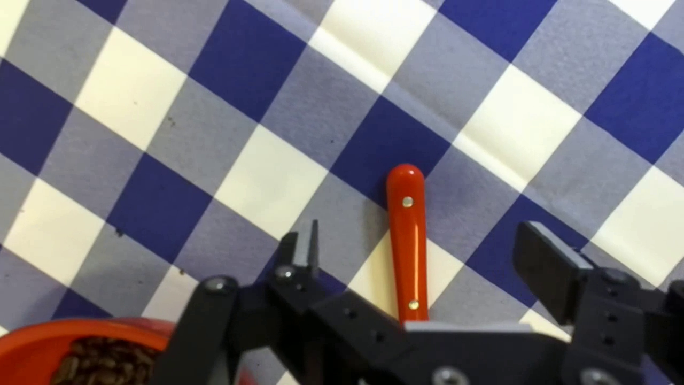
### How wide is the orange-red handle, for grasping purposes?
1.6 centimeters.

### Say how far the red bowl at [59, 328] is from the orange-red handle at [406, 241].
14.4 centimeters.

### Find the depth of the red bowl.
14.9 centimeters.

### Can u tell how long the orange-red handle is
7.6 centimeters.

